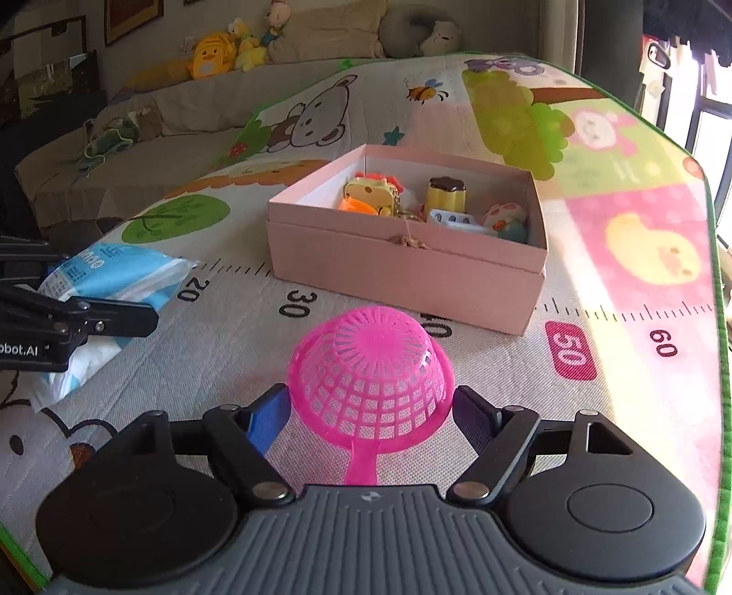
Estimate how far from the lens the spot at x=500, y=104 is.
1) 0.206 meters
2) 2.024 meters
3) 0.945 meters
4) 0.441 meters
4) 0.441 meters
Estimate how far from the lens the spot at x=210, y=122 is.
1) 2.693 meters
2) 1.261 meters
2) 1.261 meters
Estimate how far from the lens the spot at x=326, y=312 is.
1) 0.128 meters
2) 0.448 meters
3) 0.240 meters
3) 0.240 meters
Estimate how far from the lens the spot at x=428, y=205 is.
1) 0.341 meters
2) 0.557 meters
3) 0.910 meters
1) 0.341 meters
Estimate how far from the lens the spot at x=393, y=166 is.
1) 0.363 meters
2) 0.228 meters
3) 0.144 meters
1) 0.363 meters
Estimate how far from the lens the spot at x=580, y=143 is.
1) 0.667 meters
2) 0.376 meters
2) 0.376 meters
